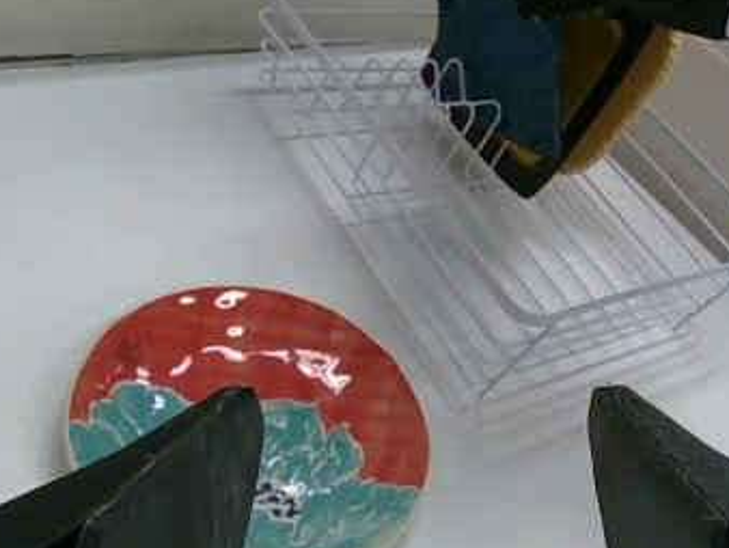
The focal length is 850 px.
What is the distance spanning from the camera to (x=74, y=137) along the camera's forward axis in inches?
26.13

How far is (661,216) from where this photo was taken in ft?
2.793

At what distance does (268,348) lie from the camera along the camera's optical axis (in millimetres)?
562

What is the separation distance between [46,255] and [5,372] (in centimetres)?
9.7

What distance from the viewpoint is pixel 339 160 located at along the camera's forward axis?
74.9 cm

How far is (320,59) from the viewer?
2.330 ft

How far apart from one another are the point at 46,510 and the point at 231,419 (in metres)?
0.044

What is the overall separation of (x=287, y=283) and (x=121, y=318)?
0.123 m

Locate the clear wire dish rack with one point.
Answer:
[570,264]

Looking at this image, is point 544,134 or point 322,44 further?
point 322,44

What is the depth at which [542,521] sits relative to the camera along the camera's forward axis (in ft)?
1.803

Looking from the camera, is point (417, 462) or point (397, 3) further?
point (397, 3)

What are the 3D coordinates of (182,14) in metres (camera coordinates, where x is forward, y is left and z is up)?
(0.795, 0.163, 0.235)

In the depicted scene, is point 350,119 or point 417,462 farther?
point 350,119

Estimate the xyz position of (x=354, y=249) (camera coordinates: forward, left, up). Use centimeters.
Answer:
(67.7, 0.6, 1.9)

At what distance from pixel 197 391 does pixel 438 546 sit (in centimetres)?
17.6

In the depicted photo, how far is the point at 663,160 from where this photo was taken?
35.96 inches

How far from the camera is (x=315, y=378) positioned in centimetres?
55.9
